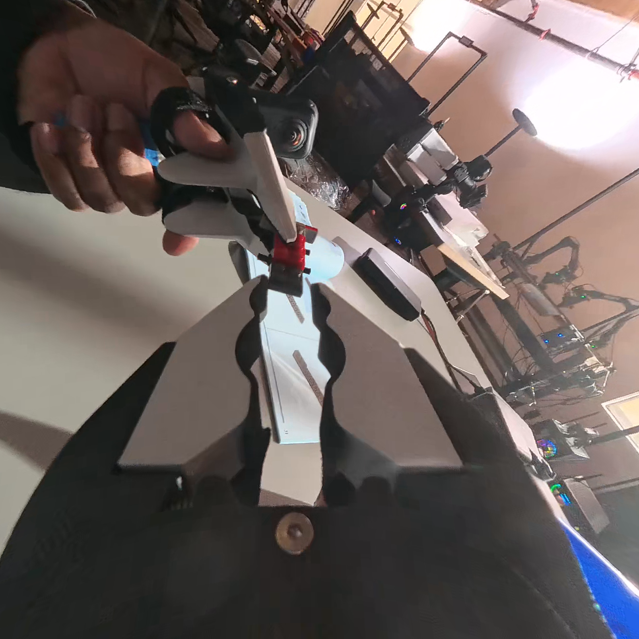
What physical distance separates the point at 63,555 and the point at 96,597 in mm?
12

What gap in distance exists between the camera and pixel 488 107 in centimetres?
441.6

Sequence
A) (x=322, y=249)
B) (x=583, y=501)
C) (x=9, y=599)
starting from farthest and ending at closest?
(x=583, y=501)
(x=322, y=249)
(x=9, y=599)

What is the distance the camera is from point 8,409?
12.8 centimetres

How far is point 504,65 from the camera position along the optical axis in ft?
14.51

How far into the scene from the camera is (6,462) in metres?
0.12

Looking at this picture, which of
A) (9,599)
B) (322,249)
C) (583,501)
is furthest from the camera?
(583,501)

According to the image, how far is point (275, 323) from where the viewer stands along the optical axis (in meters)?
0.28

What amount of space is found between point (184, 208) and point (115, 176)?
0.04 m

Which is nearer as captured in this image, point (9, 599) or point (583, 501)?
point (9, 599)

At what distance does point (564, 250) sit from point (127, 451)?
3978mm

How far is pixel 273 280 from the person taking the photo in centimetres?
15.1

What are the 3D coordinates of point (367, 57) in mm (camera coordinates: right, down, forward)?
(167, -981, 1192)

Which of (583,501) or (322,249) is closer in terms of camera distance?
(322,249)

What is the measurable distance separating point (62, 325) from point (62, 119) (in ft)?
0.37

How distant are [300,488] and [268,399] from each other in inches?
2.44

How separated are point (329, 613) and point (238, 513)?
0.02 meters

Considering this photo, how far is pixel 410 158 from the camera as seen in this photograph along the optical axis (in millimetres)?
1197

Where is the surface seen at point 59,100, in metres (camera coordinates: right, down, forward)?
(-0.146, -0.123, 0.165)

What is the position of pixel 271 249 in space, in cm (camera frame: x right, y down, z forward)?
(-2.8, -3.9, 17.3)

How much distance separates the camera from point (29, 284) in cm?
15.8

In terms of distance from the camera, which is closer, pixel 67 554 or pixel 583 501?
pixel 67 554

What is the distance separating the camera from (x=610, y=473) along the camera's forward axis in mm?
2801
